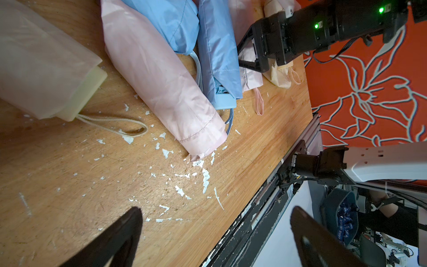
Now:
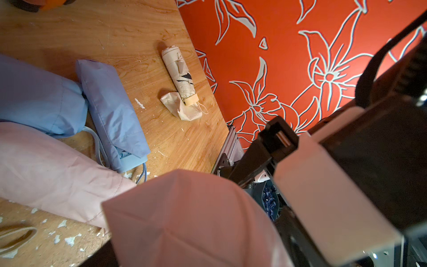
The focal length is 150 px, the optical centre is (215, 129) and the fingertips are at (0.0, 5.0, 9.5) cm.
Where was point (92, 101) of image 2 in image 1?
[204, 23]
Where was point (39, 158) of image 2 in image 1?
[162, 55]
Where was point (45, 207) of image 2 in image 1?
[157, 109]
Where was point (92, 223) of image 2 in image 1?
[184, 144]
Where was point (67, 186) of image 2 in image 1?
[177, 93]
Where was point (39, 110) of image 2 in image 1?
[167, 13]
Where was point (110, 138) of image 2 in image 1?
[212, 67]
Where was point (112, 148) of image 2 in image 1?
[211, 79]
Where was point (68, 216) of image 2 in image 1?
[169, 128]
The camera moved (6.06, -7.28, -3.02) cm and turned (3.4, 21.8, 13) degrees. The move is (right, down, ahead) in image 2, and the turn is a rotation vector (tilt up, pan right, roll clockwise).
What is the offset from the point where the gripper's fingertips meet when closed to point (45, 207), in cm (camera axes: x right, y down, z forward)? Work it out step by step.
Match in image 1: (157, 109)
Lens distortion: small, but non-square pixels can throw off triangulation
Depth by eye ≈ 16.9 cm
Right of the camera ≈ -19.3 cm
Down from the camera ≈ 8.3 cm
Offset = (right, down, depth) − fingertips = (-19.3, 8.3, 16.9) − (0.0, 5.0, 9.5) = (-19.3, 3.3, 7.4) cm
Between the fingers? no
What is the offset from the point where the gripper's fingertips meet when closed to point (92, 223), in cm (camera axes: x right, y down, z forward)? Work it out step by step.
Match in image 1: (184, 144)
Lens distortion: small, but non-square pixels can throw off triangulation
Depth by eye ≈ 20.4 cm
Right of the camera ≈ -16.9 cm
Down from the camera ≈ 12.0 cm
Offset = (right, down, depth) − fingertips = (-16.9, 12.0, 20.4) − (0.0, 5.0, 9.5) = (-16.9, 7.0, 10.9) cm
Between the fingers? no
